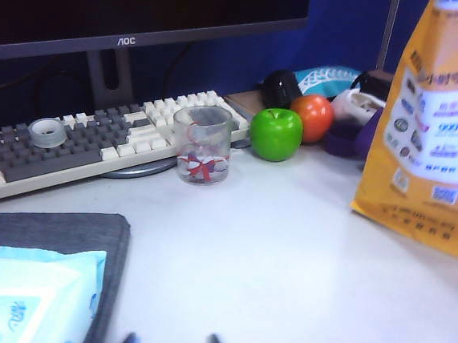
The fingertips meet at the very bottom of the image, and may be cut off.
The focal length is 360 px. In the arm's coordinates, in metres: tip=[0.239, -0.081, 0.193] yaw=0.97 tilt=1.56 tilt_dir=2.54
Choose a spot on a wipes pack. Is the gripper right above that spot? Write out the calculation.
Wipes pack: pixel (10, 313)
Where the gripper would land: below the image
Gap right in the image ≈ -0.129 m
Gap up in the image ≈ 0.105 m
Image right, in the arm's axes = (cos(yaw), sin(yaw)) = (cos(0.97), sin(0.97)) = (0.565, 0.825)
Image up, in the arm's axes = (-sin(yaw), cos(yaw)) = (-0.825, 0.565)
Move = gap right × image right + gap up × image up = -0.129 × (0.565, 0.825) + 0.105 × (-0.825, 0.565) = (-0.160, -0.047) m
New position = tip + move = (0.239, -0.081) + (-0.160, -0.047) = (0.079, -0.128) m
Length of the move = √((-0.160)² + (-0.047)²) = 0.167 m
Lined up (within 0.02 m)? 0.167 ≥ 0.02, so no
